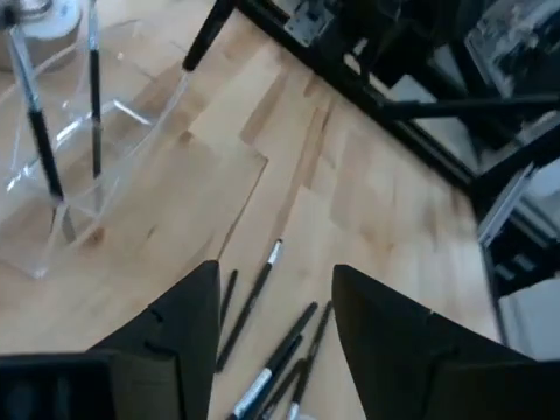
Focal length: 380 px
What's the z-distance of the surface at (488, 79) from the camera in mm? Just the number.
913

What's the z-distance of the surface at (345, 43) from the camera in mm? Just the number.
604

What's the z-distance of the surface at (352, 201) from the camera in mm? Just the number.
468

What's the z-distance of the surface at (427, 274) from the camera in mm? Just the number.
472

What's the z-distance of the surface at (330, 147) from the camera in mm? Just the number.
511

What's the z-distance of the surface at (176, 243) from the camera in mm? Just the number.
284

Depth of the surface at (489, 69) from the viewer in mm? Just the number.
982

